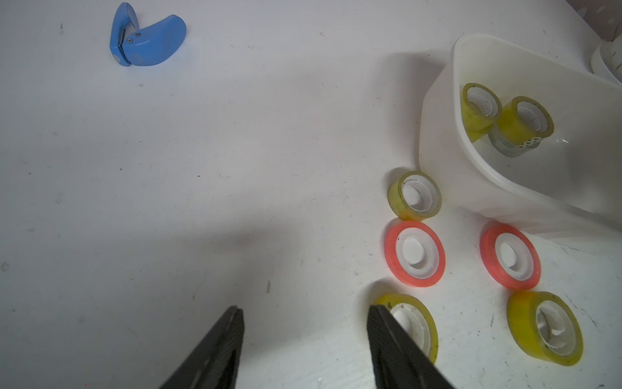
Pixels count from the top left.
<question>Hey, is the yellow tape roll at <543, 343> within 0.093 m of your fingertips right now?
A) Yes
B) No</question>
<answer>B</answer>
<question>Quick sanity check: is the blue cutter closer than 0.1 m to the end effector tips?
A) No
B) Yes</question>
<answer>A</answer>
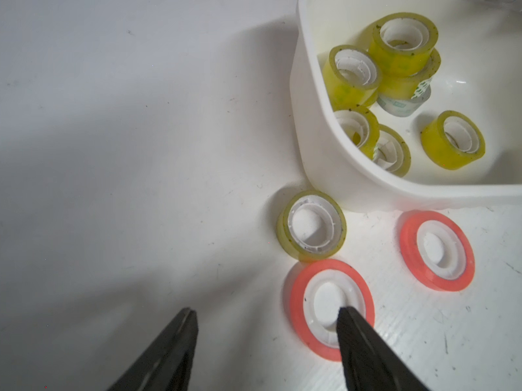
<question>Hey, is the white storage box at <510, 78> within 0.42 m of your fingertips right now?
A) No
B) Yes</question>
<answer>B</answer>
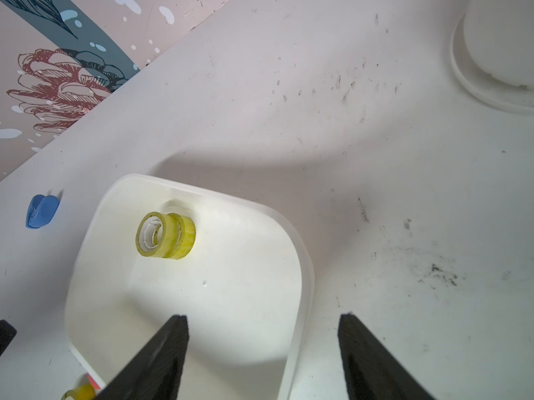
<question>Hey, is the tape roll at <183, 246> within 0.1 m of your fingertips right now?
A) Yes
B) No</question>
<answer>B</answer>
